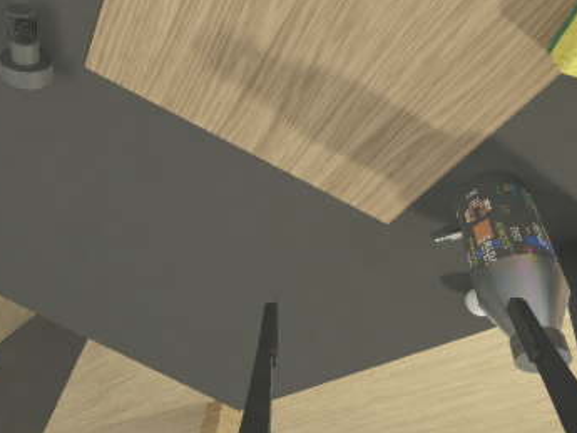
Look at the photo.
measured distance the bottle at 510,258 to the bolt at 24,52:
329 mm
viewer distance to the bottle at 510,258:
277 mm
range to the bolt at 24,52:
281 mm
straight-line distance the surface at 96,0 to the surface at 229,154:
135 mm
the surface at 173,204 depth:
397 mm
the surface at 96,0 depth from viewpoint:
274 mm
